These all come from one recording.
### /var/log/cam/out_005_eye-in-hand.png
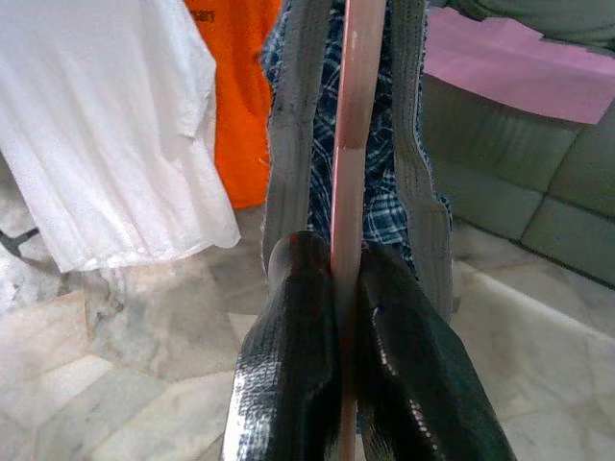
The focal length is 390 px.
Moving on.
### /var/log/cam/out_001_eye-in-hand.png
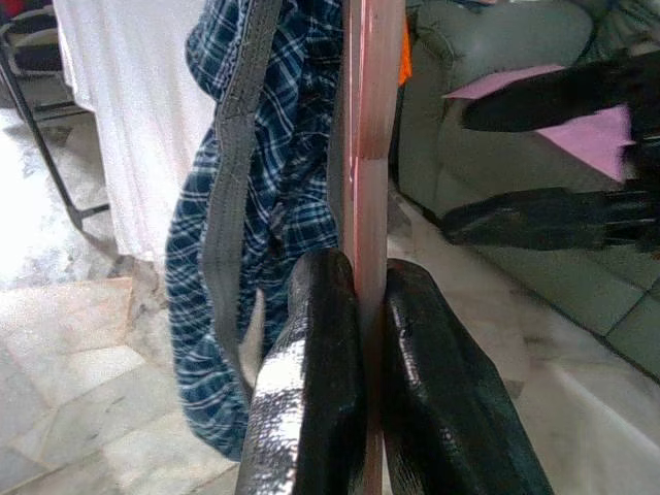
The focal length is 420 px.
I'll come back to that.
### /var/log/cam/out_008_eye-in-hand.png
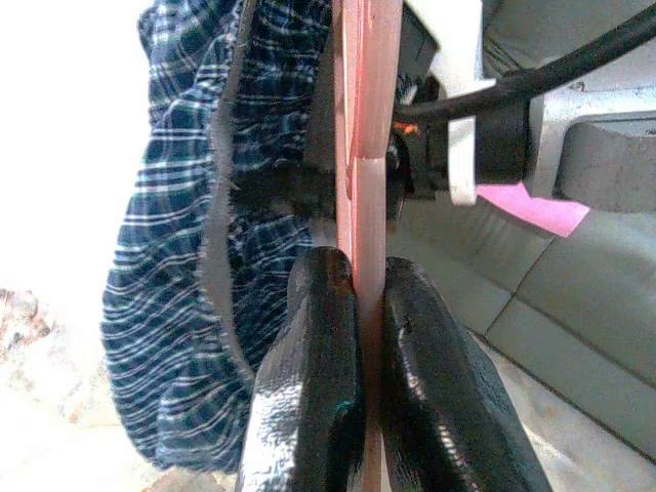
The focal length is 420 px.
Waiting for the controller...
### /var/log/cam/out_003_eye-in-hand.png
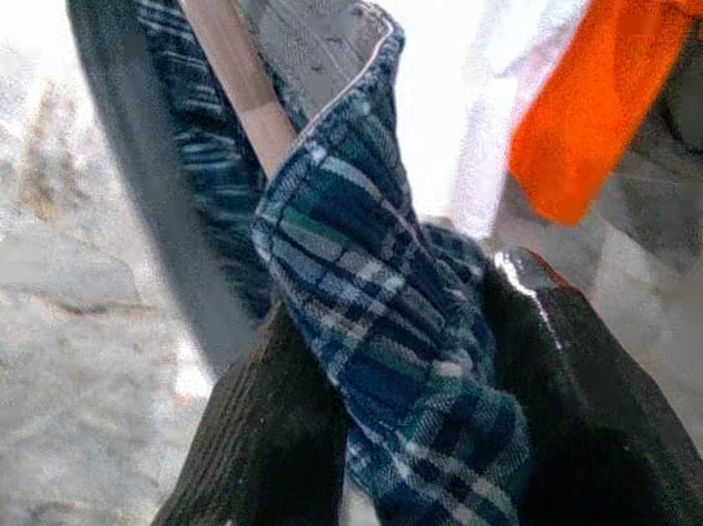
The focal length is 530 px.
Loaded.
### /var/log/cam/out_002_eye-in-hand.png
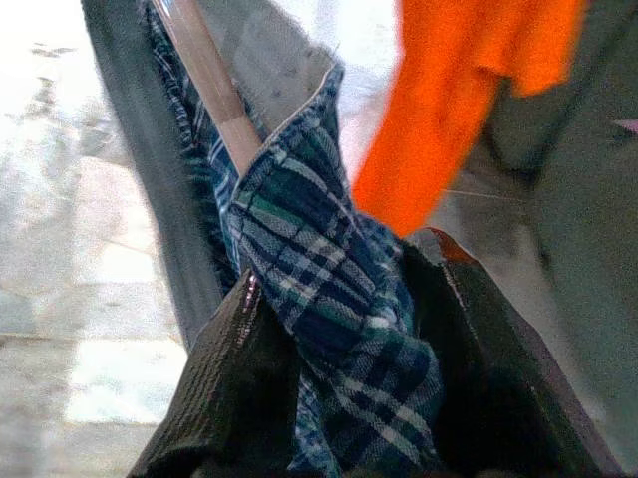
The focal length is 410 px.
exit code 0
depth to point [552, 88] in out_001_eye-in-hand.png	0.21 m
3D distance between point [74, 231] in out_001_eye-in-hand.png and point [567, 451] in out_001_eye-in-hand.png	1.30 m
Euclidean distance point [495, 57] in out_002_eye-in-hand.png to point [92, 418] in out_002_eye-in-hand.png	0.86 m
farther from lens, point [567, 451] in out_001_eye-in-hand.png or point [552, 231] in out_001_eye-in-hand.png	Point [567, 451] in out_001_eye-in-hand.png
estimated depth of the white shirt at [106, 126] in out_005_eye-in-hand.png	0.75 m
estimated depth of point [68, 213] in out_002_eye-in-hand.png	0.97 m
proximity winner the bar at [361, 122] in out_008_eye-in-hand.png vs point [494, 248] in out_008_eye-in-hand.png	The bar at [361, 122] in out_008_eye-in-hand.png
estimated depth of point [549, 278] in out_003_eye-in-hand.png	0.08 m
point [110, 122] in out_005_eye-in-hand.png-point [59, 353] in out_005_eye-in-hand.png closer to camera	Point [110, 122] in out_005_eye-in-hand.png
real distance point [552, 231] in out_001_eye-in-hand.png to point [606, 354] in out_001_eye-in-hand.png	1.04 m
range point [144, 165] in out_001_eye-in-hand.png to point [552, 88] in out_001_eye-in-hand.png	0.81 m
